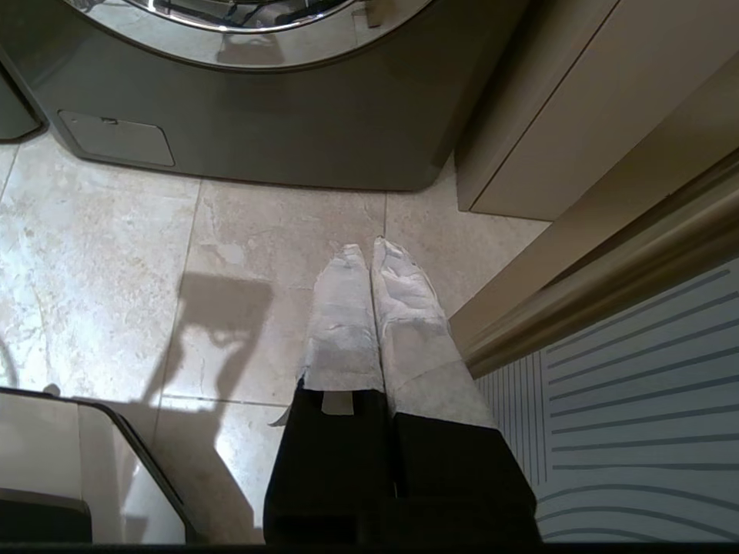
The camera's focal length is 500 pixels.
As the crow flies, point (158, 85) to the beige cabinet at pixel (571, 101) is 53.1 centimetres.
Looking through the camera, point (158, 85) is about 64.2 centimetres away.
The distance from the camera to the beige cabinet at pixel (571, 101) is 63.7 centimetres.
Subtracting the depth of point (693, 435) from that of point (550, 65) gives 37.2 centimetres.
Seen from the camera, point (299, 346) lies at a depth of 78.5 centimetres.
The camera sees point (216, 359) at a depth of 75.1 centimetres.
